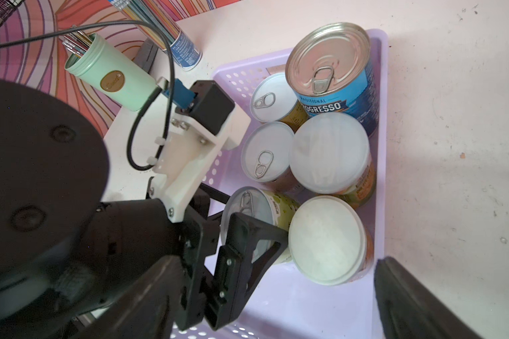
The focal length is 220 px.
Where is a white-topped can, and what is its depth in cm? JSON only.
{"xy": [328, 241], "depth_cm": 18.8}
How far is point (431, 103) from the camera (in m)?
0.274
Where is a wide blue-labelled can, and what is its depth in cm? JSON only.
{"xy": [331, 58], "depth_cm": 22.6}
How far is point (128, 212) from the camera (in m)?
0.144
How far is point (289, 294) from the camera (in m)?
0.252
